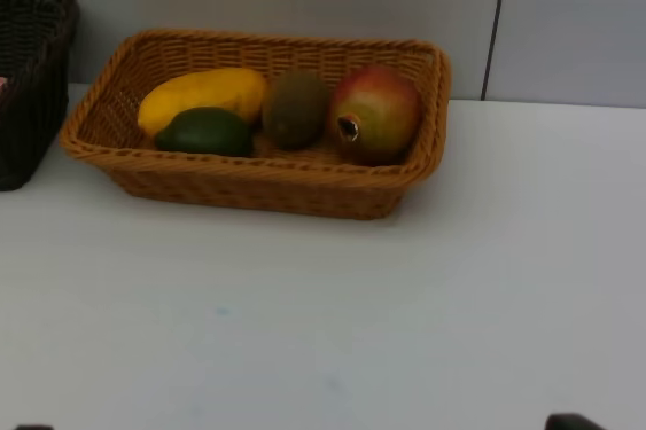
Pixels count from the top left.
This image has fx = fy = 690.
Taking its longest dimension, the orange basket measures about 29.7 centimetres.
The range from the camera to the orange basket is 53.9 centimetres.
